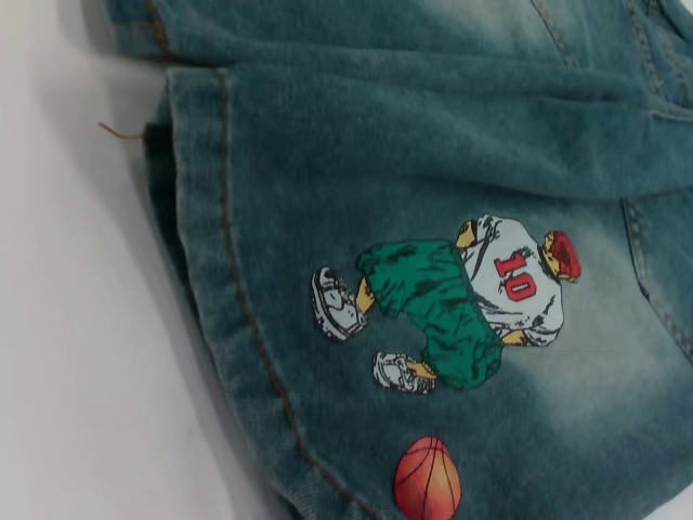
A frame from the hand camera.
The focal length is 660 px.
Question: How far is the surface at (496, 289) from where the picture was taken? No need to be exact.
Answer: about 27 cm

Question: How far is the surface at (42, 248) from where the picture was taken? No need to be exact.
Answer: about 17 cm

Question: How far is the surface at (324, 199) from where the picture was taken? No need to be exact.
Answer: about 22 cm

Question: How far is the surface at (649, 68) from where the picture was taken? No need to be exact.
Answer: about 44 cm

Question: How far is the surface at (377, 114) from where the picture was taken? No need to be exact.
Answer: about 22 cm

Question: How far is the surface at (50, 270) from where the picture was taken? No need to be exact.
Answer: about 16 cm

